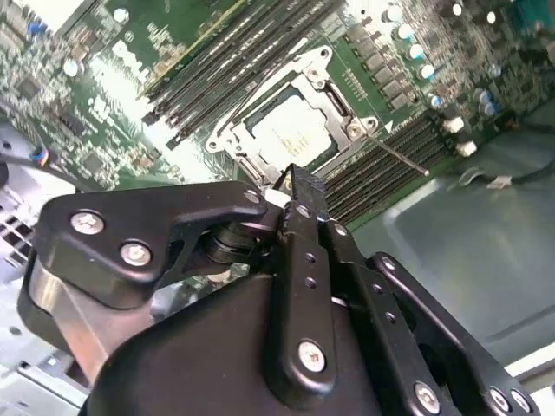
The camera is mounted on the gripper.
please estimate depth for the cpu at [290, 133]
Tell me briefly.
The depth is 23.2 cm.
please estimate depth for pixel [470, 107]
Tell me briefly.
The depth is 23.6 cm.
please estimate depth for the board at [130, 100]
Tell me briefly.
The depth is 22.8 cm.
